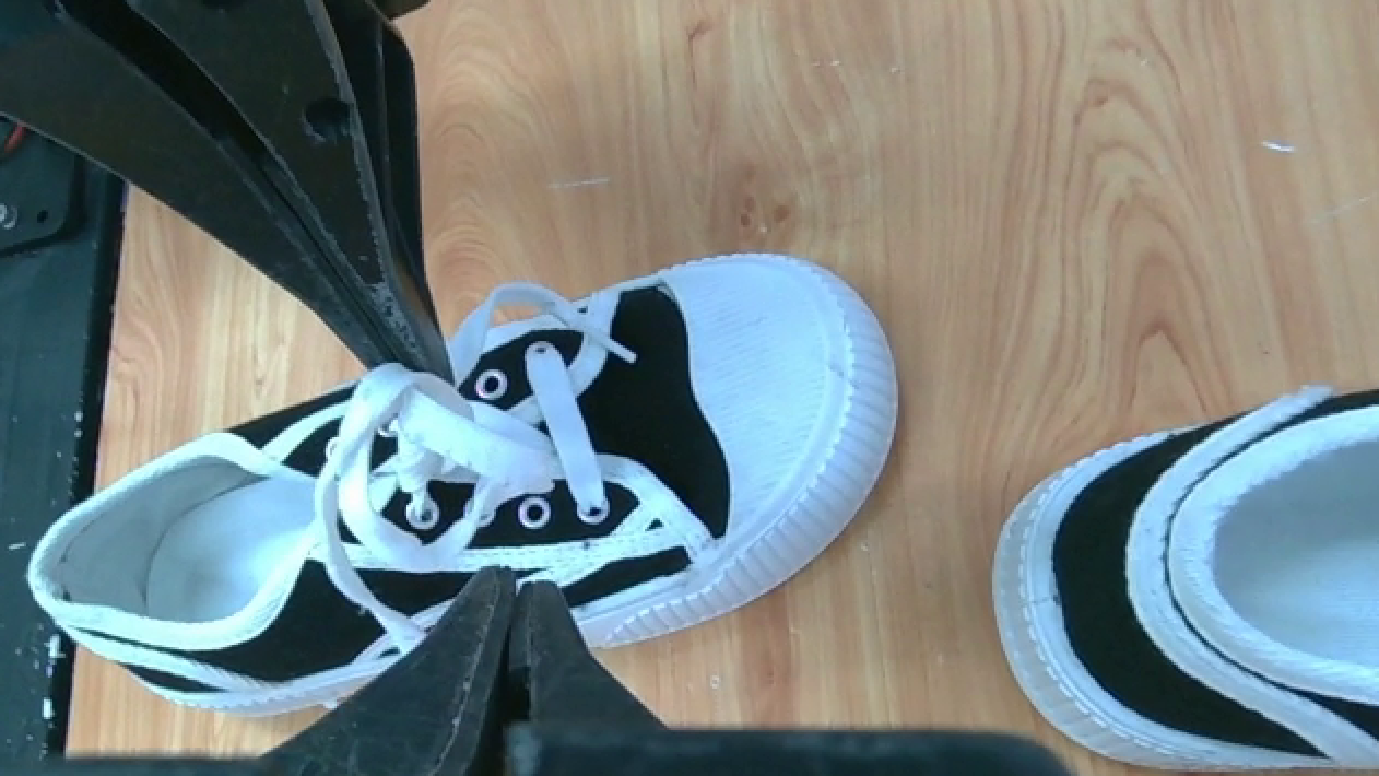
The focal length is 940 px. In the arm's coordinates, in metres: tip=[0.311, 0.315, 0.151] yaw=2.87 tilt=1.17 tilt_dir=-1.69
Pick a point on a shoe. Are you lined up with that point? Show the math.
Shoe: at (643, 462)
Going straight down, the gripper lands at: (696, 656)
Gap right in the image ≈ -0.004 m
Gap up in the image ≈ 0.048 m
Image right, in the arm's axes = (cos(yaw), sin(yaw)) = (cos(2.87), sin(2.87)) = (-0.963, 0.268)
Image up, in the arm's axes = (-sin(yaw), cos(yaw)) = (-0.268, -0.963)
Move = gap right * image right + gap up * image up = -0.004 * (-0.963, 0.268) + 0.048 * (-0.268, -0.963) = (-0.009, -0.047) m
Target = tip + move = (0.311, 0.315) + (-0.009, -0.047) = (0.302, 0.268) m
Length of the move = sqrt((-0.009)^2 + (-0.047)^2) = 0.048 m
Lined up (within 0.02 m)? 0.048 >= 0.02, so no
